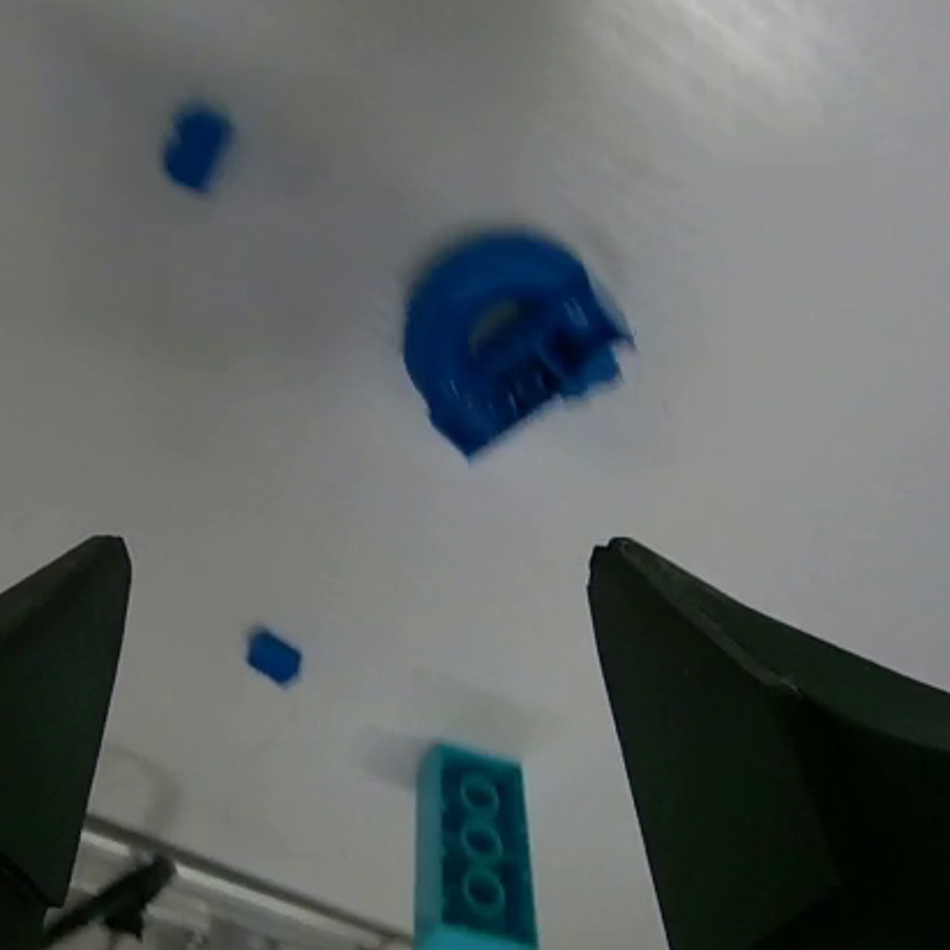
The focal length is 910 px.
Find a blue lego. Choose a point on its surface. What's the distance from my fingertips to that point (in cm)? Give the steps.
Where the fingertips would meet: pixel (357, 551), depth ≈ 14.9 cm
Blue lego: pixel (473, 875), depth ≈ 26.7 cm
Ahead = object depth − fingertip depth = 26.7 − 14.9 = 11.8 cm
Right of the fingertips ≈ 3.2 cm
Down from the fingertips ≈ 11.3 cm
Distance = √(ahead² + right² + down²) = √(11.8² + 3.2² + 11.3²) = 16.6 cm
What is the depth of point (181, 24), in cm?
18.7
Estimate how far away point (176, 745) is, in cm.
31.2
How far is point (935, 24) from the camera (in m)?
0.180
